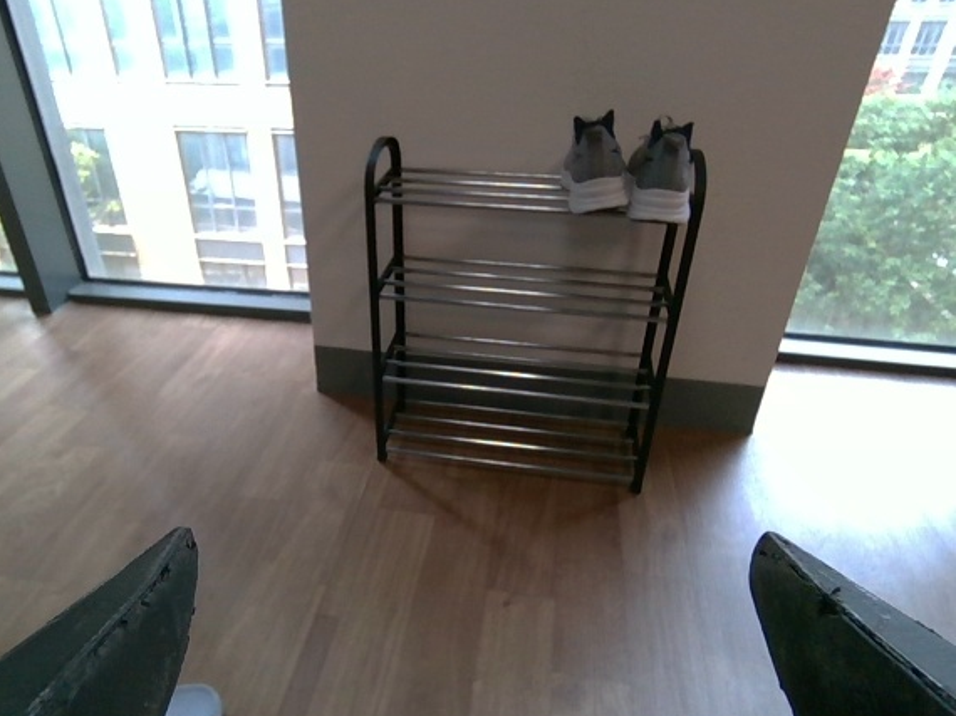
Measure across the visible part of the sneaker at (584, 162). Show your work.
Real size ≈ 8.0 cm
Endpoints: (564, 166), (620, 157)
Apparent size = √((620 - 564)² + (166 - 157)²) = 57 px
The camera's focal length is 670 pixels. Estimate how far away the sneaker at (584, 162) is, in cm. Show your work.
Depth = focal length × real size / apparent size = 670 × 8.0 / 57 = 94.0 cm
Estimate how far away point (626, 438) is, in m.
1.261
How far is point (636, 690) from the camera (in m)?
0.843
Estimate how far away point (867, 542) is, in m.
1.044
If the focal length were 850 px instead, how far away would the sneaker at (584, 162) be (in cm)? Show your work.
Depth = focal length × real size / apparent size = 850 × 8.0 / 57 = 119.3 cm
